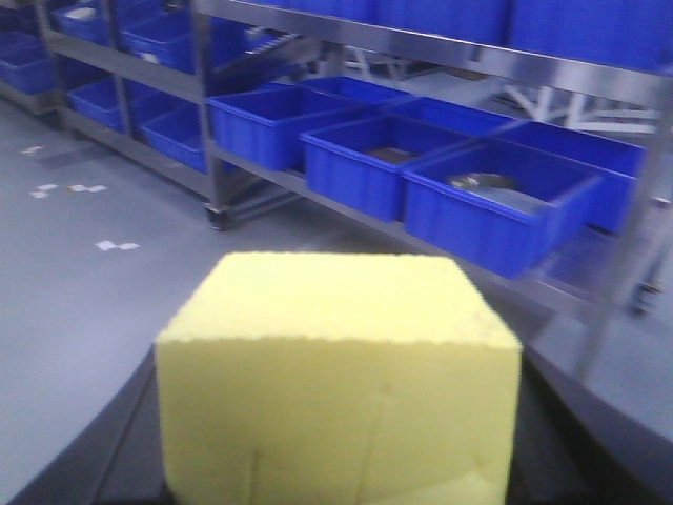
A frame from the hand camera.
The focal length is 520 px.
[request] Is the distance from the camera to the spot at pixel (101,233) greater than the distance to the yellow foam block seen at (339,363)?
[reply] yes
